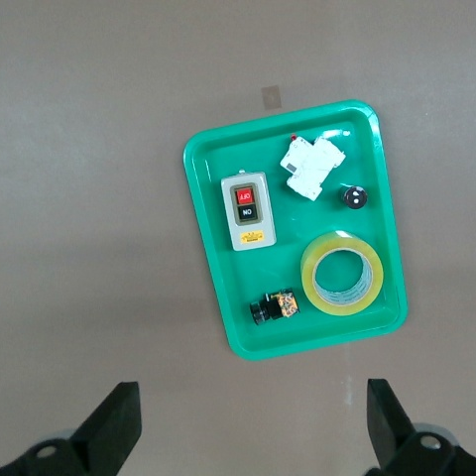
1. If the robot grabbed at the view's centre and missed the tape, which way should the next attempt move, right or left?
right
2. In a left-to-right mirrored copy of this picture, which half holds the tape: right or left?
left
